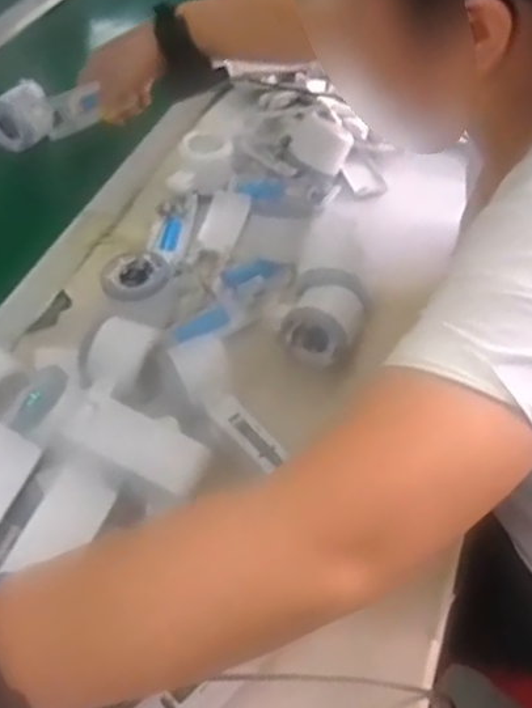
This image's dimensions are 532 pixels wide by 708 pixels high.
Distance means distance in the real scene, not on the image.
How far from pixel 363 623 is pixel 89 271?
42.3 centimetres

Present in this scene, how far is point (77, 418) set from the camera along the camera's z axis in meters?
0.522

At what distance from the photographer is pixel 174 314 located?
0.691 m

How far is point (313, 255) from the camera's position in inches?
26.30

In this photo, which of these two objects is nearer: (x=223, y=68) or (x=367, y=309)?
(x=367, y=309)

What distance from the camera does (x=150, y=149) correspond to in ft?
2.792

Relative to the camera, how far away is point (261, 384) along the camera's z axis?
0.668 metres

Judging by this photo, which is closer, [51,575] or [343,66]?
[51,575]

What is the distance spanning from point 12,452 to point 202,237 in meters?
0.304

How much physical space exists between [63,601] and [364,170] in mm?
598

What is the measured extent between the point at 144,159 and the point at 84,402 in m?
0.402

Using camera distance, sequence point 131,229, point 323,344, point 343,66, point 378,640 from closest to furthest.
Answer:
point 378,640, point 343,66, point 323,344, point 131,229

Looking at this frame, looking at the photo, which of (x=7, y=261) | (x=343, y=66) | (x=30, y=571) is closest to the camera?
(x=30, y=571)

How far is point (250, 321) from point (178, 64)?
322mm

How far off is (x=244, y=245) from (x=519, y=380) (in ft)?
1.353

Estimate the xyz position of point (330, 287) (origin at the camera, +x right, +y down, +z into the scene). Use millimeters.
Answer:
(54, -55, 631)

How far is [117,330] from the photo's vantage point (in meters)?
0.630

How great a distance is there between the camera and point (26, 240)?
1.652 m

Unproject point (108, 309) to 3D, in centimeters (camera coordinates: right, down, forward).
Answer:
(-13.6, -3.8, 69.2)

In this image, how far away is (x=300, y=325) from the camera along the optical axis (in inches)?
24.60

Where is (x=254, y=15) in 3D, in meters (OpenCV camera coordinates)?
(-0.011, -0.405, 0.945)

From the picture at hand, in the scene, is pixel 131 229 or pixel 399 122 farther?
pixel 131 229

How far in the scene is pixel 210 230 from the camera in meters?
0.755
